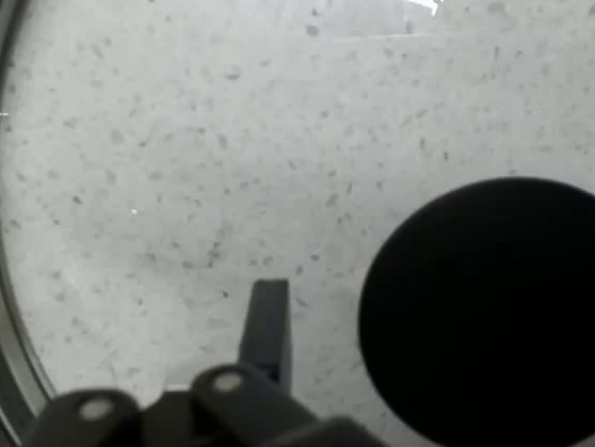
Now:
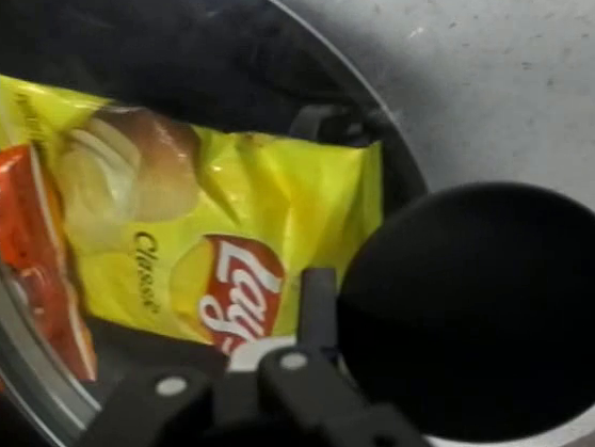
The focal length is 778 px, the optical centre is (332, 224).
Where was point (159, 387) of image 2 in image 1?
on the gripper
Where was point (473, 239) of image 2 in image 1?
moved
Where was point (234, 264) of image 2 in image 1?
out of view
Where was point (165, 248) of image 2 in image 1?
out of view
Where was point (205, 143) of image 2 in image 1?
out of view
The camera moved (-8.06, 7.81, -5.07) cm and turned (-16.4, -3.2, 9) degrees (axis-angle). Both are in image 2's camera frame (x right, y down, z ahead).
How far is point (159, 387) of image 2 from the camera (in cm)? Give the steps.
Same point in image 1: it moves with the camera, so can't triangulate
Estimated depth: about 11.4 cm
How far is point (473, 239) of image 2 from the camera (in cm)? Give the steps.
Same point in image 1: it moved, so can't triangulate
Estimated depth: about 14.8 cm
